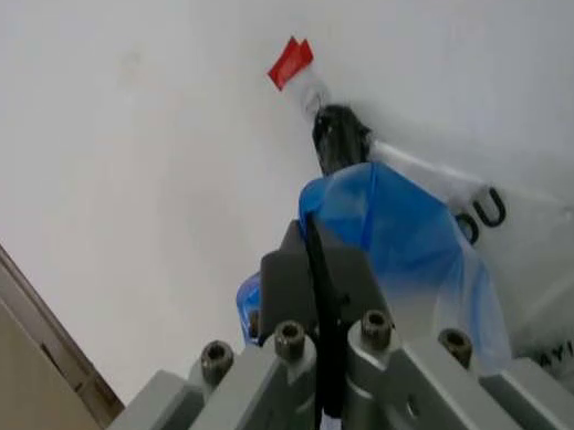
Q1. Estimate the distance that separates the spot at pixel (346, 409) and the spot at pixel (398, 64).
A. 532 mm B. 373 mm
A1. B. 373 mm

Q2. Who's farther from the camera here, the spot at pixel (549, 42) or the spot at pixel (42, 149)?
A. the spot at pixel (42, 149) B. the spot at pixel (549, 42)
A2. A. the spot at pixel (42, 149)

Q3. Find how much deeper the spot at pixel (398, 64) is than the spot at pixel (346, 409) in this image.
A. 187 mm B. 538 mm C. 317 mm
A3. C. 317 mm

